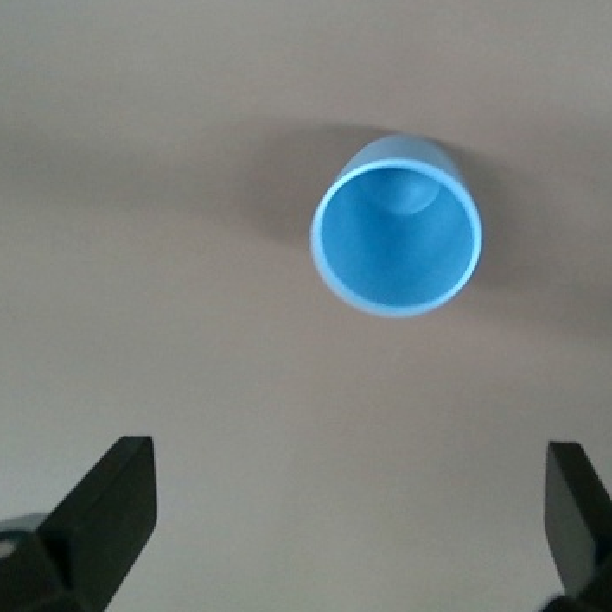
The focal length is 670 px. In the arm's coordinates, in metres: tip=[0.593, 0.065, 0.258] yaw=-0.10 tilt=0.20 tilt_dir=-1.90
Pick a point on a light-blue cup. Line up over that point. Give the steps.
Light-blue cup: pixel (398, 234)
Going straight down, the gripper lands at: (397, 178)
Offset right in the picture ~ 0.001 m
Offset up in the picture ~ -0.029 m
Picture right, in the arm's axes = (cos(yaw), sin(yaw)) = (cos(-0.10), sin(-0.10)) = (0.995, -0.100)
Picture up, in the arm's axes = (-sin(yaw), cos(yaw)) = (0.100, 0.995)
Move = offset right * picture right + offset up * picture up = 0.001 * (0.995, -0.100) + (-0.029) * (0.100, 0.995) = (-0.002, -0.029) m
Goal = tip + move = (0.593, 0.065) + (-0.002, -0.029) = (0.591, 0.036) m
Length of the move = sqrt((-0.002)**2 + (-0.029)**2) = 0.029 m
Already lined up (within 0.02 m)? 0.029 >= 0.02, so no
